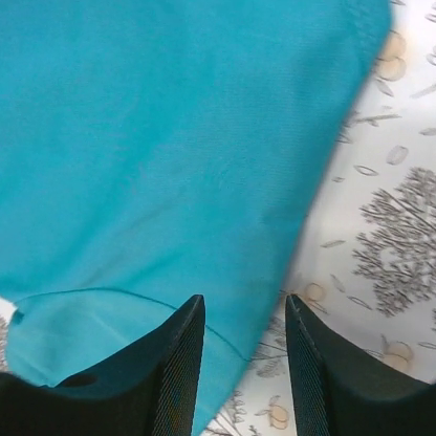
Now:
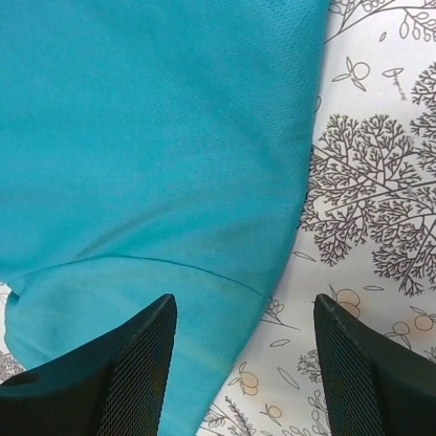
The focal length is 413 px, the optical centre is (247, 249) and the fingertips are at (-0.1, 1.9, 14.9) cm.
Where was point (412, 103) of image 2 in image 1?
out of view
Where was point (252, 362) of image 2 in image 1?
[284, 397]
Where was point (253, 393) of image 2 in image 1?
[281, 427]
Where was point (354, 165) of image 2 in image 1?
[430, 221]
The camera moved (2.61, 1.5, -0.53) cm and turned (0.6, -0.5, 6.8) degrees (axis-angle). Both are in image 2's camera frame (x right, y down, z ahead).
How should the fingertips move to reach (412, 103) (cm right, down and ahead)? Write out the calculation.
In image 1: out of view, so can't triangulate
Estimated depth ~ 13.9 cm
Right of the camera = (x - centre x) * depth / focal length = (412 - 247) * 13.9 / 413 = 5.6 cm
Down from the camera = (y - centre y) * depth / focal length = (103 - 249) * 13.9 / 413 = -4.9 cm
From the fingertips = (right, down, depth) - fingertips = (5.6, -4.9, 13.9) - (-0.1, 1.9, 14.9) = (5.7, -6.8, -1.0) cm
Would the fingertips close on that exact spot? no
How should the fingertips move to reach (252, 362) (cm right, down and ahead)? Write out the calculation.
In image 1: (284, 397)
Lens distortion: small
Without the rotation = (284, 397) rotated by (-0.6, 0.5, -6.8) degrees = (305, 396)
Shift in x = 305 - 252 = 53 px
Pixels from centre = 305 - 247 = 58 px
Depth = (focal length * move right - pixels from centre * move ahead) / shift = (413 * 2.61 - 58 * (-0.53)) / 53 = (1077.93 - (-30.74)) / 53 = 1108.67 / 53 = 20.9 cm
Right of the camera = (x - centre x) * depth / focal length = (252 - 247) * 20.9 / 413 = 0.3 cm
Down from the camera = (y - centre y) * depth / focal length = (362 - 249) * 20.9 / 413 = 5.7 cm
From the fingertips = (right, down, depth) - fingertips = (0.3, 5.7, 20.9) - (-0.1, 1.9, 14.9) = (0.4, 3.8, 6.0) cm
Would the fingertips close on that exact spot? no
